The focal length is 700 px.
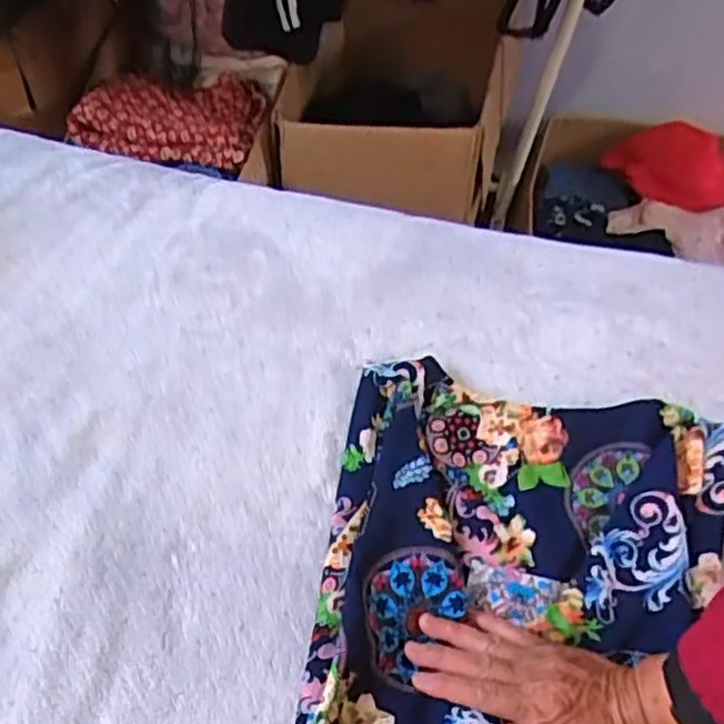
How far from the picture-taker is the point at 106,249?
662mm

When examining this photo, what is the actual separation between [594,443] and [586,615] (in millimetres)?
142

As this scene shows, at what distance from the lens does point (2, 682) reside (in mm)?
419

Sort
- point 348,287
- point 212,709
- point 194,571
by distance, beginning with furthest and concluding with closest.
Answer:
point 348,287 → point 194,571 → point 212,709

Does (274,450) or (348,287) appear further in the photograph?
(348,287)

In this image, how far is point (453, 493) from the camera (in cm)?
55.6

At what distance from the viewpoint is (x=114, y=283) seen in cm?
64.0

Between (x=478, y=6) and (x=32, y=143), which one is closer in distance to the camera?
(x=32, y=143)

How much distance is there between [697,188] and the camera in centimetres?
138.2

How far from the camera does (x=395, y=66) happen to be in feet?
4.468

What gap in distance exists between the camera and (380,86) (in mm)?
1371

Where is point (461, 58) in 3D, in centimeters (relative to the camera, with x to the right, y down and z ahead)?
(16.0, -52.3, 144.4)

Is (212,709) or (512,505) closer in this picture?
(212,709)

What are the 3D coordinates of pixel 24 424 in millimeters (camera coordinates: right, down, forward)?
(-278, 50, 546)

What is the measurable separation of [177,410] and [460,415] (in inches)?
9.22

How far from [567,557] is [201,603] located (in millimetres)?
276

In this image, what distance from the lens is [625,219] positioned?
143.0 centimetres

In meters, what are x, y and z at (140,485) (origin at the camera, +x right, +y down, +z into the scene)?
(-0.176, 0.097, 0.530)

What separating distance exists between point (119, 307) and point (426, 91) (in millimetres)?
979

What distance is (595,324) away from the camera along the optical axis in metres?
0.672

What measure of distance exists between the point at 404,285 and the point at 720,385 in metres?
0.273

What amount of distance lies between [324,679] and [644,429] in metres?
0.326

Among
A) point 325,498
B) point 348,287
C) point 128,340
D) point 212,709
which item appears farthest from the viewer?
point 348,287
